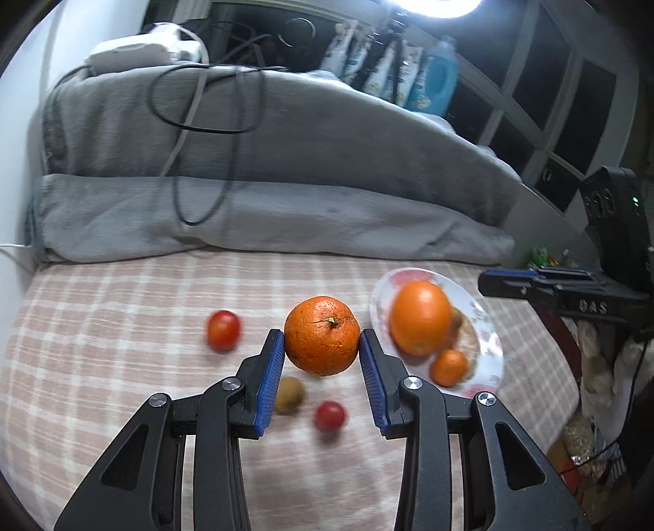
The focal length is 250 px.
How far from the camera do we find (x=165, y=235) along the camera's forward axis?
9.21 inches

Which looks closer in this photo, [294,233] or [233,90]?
[233,90]

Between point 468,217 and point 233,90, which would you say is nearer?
point 233,90

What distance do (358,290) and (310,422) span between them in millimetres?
163

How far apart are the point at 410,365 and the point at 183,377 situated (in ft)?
0.669

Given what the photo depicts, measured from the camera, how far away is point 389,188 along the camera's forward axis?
339 mm

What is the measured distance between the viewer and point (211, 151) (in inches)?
9.48

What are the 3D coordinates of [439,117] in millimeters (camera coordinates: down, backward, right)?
(-276, -355, 209)

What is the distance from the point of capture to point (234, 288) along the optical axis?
0.795 ft

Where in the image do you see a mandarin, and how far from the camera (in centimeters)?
(322,335), 11.1 centimeters

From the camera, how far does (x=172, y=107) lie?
187mm

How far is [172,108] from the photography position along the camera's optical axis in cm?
18.8

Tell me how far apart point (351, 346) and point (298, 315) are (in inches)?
1.17

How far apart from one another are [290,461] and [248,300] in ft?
0.503

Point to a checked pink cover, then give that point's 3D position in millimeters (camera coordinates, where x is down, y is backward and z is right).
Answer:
[123,311], at (38, -179, -187)

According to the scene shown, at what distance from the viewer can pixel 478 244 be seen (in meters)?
0.403

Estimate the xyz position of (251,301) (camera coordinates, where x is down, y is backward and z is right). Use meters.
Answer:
(0.030, -0.238, -0.070)

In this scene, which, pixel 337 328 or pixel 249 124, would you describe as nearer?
pixel 337 328

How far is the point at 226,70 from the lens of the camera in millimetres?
182
